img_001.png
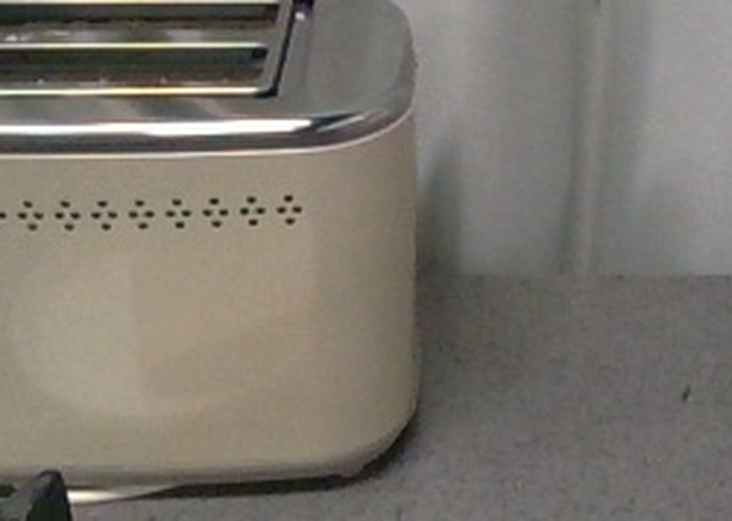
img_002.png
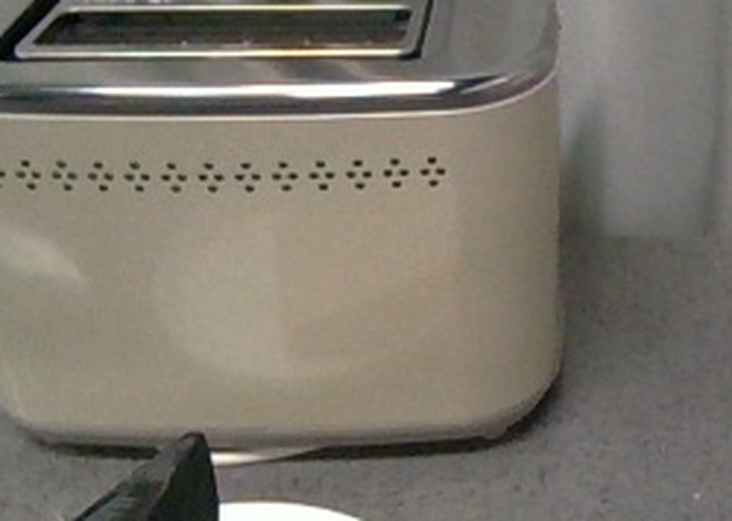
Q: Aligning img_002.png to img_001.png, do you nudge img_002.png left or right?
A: left
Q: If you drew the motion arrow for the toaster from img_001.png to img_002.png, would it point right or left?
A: right
